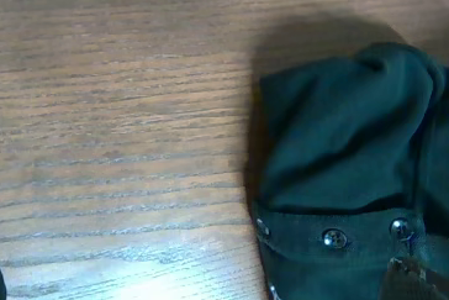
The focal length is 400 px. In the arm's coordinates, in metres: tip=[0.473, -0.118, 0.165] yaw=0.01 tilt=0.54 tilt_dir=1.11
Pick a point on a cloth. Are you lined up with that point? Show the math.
Cloth: at (421, 168)
Going straight down, the gripper lands at: (123, 194)
Error right in the picture ≈ 0.177 m
Error up in the picture ≈ 0.019 m
Picture right, in the arm's axes = (cos(yaw), sin(yaw)) = (cos(0.01), sin(0.01)) = (1.000, 0.010)
Picture up, in the arm's axes = (-sin(yaw), cos(yaw)) = (-0.010, 1.000)
Move = error right · picture right + error up · picture up = 0.177 · (1.000, 0.010) + 0.019 · (-0.010, 1.000) = (0.177, 0.021) m
New position = tip + move = (0.473, -0.118) + (0.177, 0.021) = (0.650, -0.097) m
Distance to move = √(0.177² + 0.021²) = 0.178 m
Lined up (within 0.02 m)? 0.178 ≥ 0.02, so no
